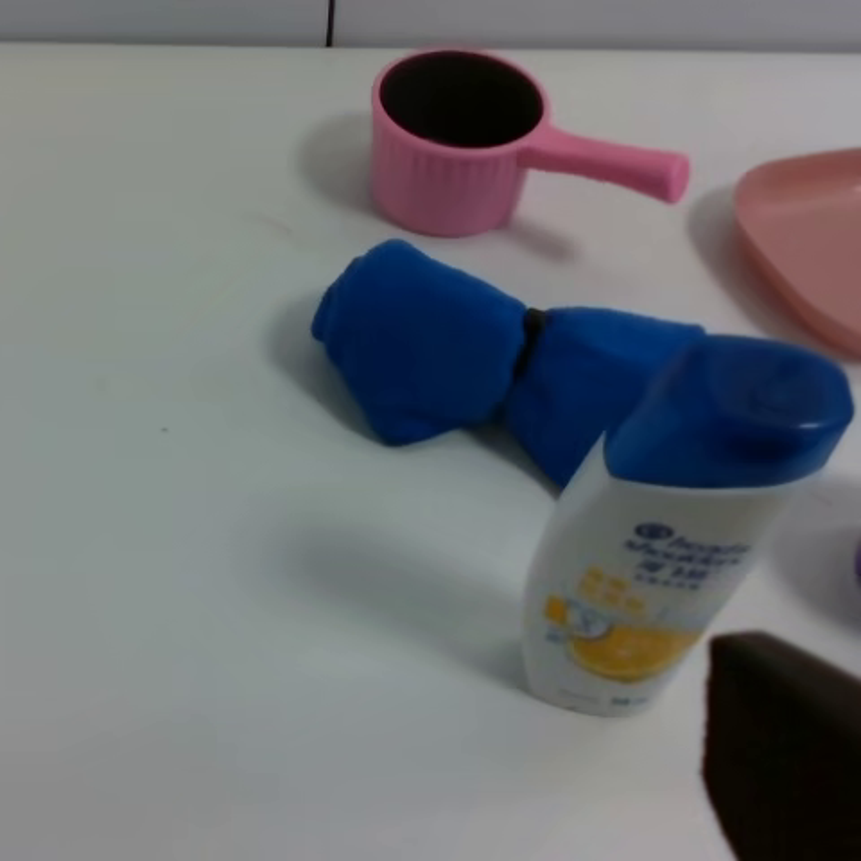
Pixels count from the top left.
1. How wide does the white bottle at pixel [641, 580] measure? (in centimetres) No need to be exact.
My estimate is 6 centimetres.
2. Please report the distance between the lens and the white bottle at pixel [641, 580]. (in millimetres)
Its depth is about 317 millimetres.
